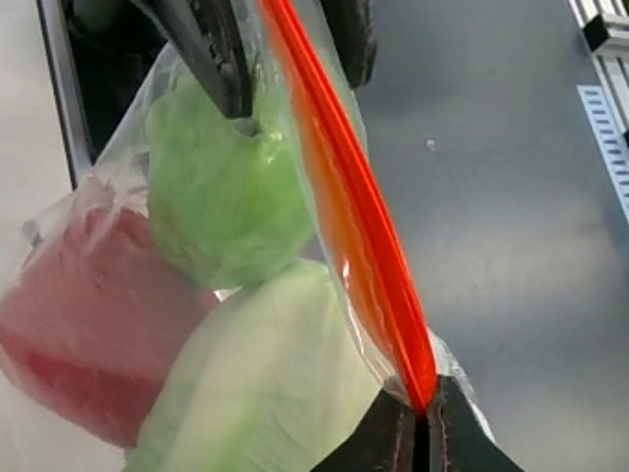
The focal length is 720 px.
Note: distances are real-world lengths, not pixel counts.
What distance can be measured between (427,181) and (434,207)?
0.074ft

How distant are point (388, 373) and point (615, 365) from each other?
0.511 m

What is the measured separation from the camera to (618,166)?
0.668 meters

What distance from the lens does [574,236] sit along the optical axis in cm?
60.9

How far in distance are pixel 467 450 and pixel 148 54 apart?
0.443m

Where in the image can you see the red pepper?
[94, 321]

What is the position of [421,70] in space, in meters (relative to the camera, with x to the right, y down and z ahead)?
(0.091, -0.138, 0.615)

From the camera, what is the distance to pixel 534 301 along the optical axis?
1.845 ft

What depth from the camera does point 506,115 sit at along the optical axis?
0.637m

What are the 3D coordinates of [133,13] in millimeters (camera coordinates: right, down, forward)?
(-107, -133, 466)

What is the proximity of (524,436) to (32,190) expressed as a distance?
365 millimetres

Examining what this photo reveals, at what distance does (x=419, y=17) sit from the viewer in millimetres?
642

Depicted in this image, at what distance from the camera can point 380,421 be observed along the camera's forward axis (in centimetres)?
11.3

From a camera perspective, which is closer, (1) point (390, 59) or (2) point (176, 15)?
(2) point (176, 15)

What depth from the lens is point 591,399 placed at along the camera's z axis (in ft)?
1.787

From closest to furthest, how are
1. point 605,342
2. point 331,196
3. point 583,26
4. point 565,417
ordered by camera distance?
point 331,196 → point 565,417 → point 605,342 → point 583,26

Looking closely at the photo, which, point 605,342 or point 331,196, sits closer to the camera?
point 331,196

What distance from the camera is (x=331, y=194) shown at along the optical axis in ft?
0.428
